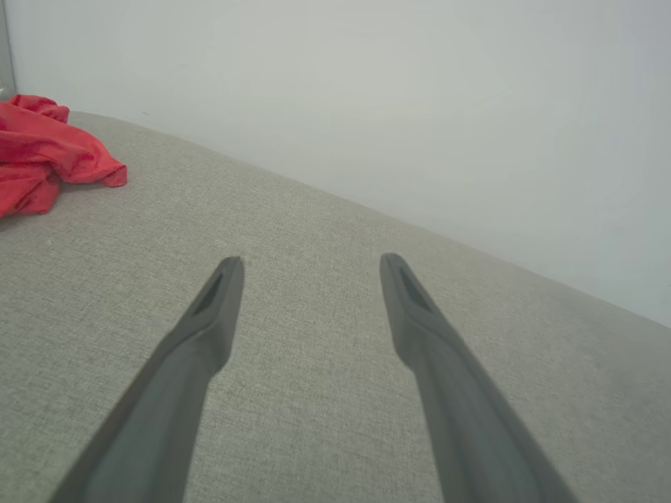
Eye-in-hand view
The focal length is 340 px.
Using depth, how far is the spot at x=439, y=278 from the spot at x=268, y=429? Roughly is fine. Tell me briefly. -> 10 in or so.
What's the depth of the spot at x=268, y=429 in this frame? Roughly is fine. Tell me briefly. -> 8 in from the camera.
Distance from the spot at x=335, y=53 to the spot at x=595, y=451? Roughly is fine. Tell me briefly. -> Straight line: 23 in.
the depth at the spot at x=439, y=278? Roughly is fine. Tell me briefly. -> The depth is 15 in.
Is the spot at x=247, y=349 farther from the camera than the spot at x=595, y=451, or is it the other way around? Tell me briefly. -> The spot at x=595, y=451 is further away.
